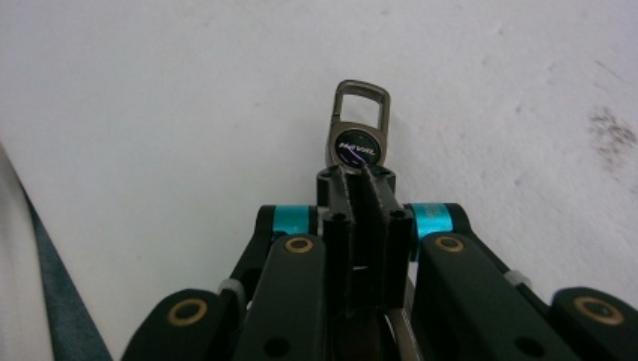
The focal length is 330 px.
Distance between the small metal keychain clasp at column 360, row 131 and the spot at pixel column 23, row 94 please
about 7.4 inches
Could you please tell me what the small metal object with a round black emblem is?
A keychain clasp
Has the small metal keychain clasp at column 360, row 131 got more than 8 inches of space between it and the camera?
no
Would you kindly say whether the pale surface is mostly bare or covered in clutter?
Mostly bare
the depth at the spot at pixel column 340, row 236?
about 3.2 inches
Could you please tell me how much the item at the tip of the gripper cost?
I'm afraid I can't tell its price from the photo.
